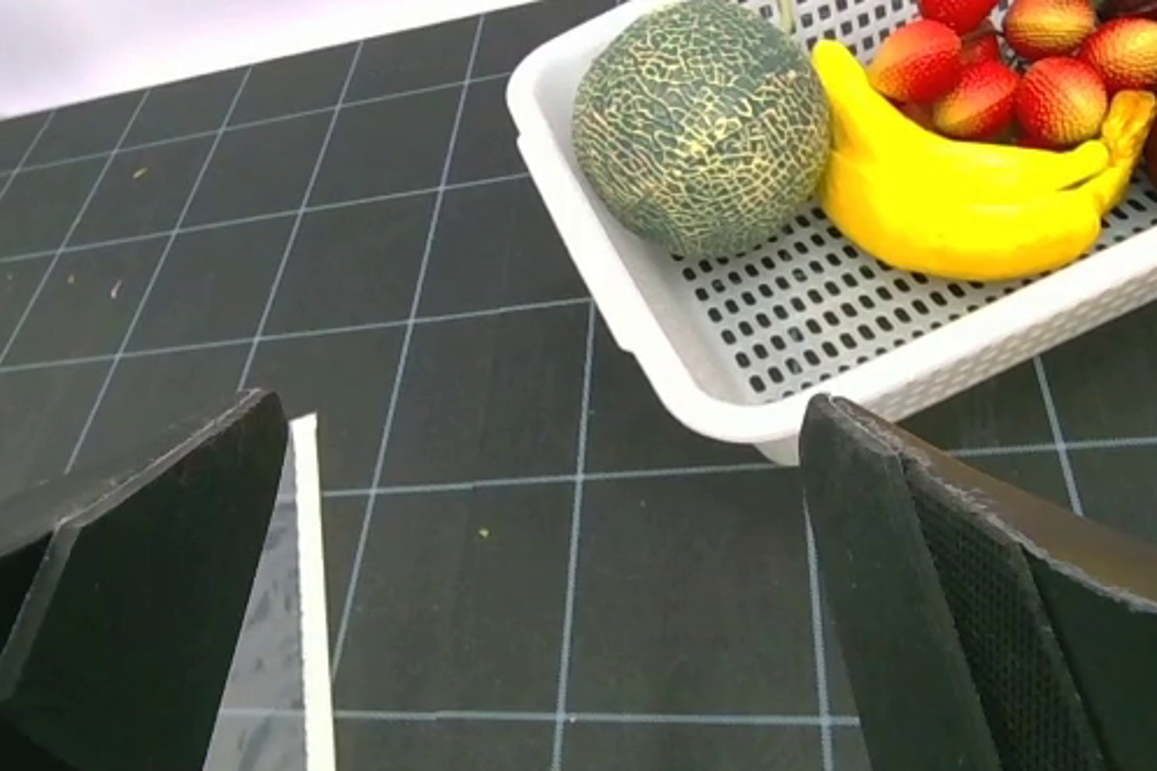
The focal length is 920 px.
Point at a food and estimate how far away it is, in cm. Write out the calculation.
Location: (1060, 94)
Endpoints: (1061, 57), (1061, 147)
Apparent size = 147 - 57 = 90 px
Actual size ≈ 4.0 cm
Depth = focal length * actual size / apparent size = 920 * 4.0 / 90 = 40.9 cm
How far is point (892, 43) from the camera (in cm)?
41.2
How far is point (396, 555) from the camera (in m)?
0.434
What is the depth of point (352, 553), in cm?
44.1
